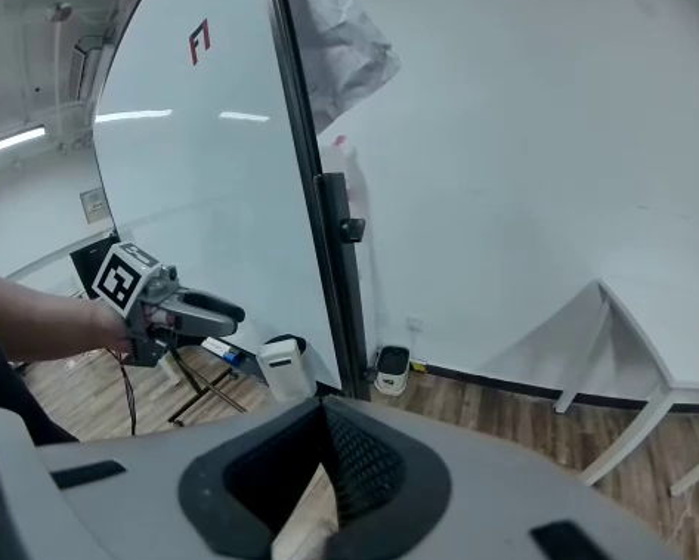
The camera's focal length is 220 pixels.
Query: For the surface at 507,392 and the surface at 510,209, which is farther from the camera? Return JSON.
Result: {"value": "surface at 507,392"}
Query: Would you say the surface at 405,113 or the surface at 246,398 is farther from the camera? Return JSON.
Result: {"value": "surface at 246,398"}
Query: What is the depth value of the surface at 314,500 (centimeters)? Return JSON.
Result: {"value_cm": 73.5}
